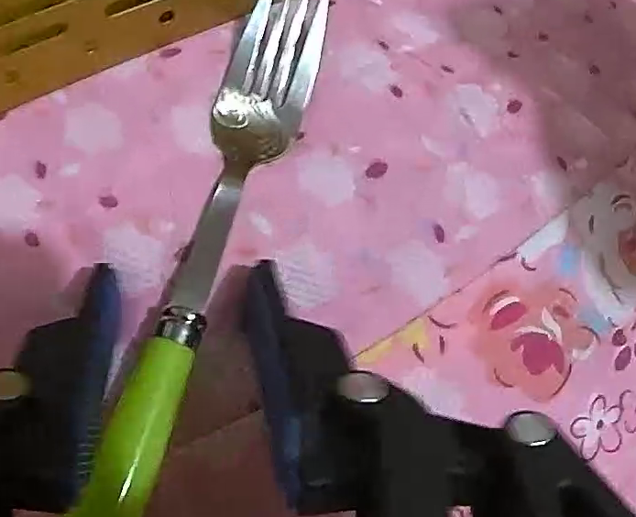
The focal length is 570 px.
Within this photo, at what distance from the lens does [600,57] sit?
0.19 metres

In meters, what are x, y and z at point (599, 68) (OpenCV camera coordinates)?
(0.108, -0.062, 0.183)

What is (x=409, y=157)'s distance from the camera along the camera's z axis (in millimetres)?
150

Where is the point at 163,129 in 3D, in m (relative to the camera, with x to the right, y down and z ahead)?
(-0.039, -0.032, 0.136)

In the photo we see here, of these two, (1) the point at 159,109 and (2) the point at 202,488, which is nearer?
(2) the point at 202,488

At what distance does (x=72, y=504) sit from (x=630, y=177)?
179 mm

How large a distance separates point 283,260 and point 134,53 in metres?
0.07

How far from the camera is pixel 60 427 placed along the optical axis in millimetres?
72

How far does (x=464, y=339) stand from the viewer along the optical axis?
0.14 metres

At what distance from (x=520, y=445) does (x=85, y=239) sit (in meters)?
0.10

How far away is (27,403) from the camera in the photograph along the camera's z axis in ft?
0.24

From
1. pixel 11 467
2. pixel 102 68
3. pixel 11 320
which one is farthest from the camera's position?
pixel 102 68

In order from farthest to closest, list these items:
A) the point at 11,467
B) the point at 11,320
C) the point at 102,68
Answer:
the point at 102,68 → the point at 11,320 → the point at 11,467

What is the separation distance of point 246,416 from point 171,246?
0.04 metres

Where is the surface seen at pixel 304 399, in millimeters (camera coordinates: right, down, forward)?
(-1, 22, 86)

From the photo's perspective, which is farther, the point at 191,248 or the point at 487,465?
the point at 191,248

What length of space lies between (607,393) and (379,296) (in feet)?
0.25

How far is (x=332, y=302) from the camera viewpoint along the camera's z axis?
0.13m

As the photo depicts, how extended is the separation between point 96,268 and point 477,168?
0.340 feet

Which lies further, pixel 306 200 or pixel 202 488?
pixel 306 200

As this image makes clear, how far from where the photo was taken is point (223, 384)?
0.395ft

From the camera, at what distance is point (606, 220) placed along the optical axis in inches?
6.30

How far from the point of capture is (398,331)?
0.438 feet
